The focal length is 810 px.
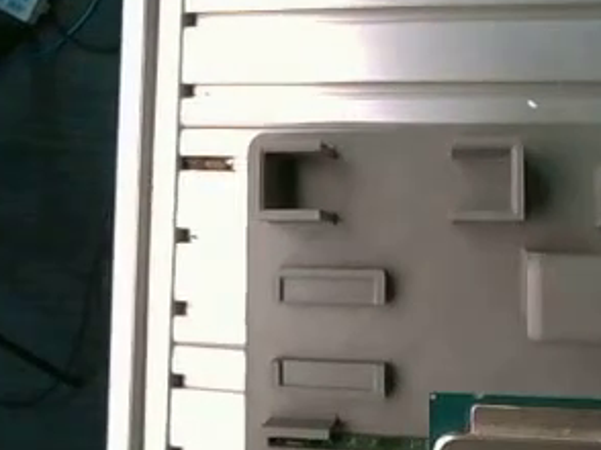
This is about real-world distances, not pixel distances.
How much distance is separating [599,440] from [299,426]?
0.252 m

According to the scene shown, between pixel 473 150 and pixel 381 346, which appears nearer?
pixel 473 150

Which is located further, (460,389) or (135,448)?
(135,448)

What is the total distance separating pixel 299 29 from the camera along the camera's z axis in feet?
1.404

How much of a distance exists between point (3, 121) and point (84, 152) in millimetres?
160

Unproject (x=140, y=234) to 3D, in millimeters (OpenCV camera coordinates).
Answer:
(-86, 5, 434)

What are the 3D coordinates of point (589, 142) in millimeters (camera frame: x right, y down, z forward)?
(141, -40, 395)

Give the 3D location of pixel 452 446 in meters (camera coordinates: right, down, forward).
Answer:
(0.031, 0.045, 0.166)

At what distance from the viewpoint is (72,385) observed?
1307 millimetres

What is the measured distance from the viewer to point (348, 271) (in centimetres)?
40.2

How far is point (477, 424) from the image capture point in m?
0.172

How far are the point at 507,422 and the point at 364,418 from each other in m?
0.245

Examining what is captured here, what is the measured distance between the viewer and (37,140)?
1322mm

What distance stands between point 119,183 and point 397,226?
150mm

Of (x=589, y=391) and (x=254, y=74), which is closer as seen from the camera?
(x=589, y=391)

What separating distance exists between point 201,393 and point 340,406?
76 millimetres

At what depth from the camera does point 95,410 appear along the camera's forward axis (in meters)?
1.299

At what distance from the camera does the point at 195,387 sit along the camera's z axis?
43.7 centimetres

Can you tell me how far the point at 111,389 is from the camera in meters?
0.435

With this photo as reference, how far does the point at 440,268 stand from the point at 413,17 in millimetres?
130

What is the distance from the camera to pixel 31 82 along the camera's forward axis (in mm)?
1329
